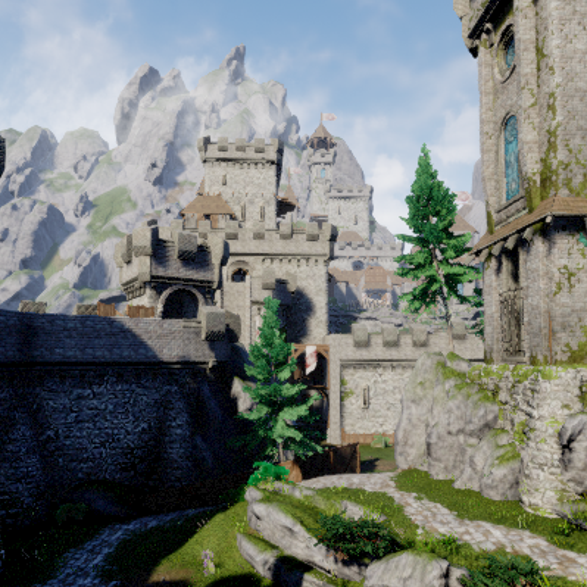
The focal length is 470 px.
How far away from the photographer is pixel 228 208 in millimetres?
64985

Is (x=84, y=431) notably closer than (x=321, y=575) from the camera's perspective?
No

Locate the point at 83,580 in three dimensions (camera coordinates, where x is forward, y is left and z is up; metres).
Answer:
(16.37, 7.64, -10.47)

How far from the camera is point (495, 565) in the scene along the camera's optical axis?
1212 centimetres

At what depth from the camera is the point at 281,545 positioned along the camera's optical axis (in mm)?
16011

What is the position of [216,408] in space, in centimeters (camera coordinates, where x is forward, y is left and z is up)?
(2924, 480, -733)

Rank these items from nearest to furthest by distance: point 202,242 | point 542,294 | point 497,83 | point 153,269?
point 542,294
point 497,83
point 153,269
point 202,242

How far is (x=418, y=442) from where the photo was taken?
2421cm

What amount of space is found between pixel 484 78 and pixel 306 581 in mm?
23500

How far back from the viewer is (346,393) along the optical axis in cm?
4626

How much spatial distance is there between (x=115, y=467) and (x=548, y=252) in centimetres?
2445

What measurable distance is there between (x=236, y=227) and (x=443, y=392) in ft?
113

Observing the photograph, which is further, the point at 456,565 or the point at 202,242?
the point at 202,242

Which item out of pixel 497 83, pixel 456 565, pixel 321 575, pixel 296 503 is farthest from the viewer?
pixel 497 83

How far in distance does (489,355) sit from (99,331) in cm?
2067

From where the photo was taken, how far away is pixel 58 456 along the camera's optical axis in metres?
24.8

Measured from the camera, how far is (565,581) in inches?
434

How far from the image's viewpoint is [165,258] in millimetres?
33336

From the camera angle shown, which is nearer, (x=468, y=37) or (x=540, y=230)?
(x=540, y=230)

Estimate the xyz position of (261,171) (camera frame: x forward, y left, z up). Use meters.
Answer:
(67.94, 4.46, 16.77)

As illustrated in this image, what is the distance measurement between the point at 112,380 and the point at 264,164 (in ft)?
155

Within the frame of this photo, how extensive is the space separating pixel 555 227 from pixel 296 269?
36.9 meters

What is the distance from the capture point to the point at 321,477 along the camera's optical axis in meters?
25.0
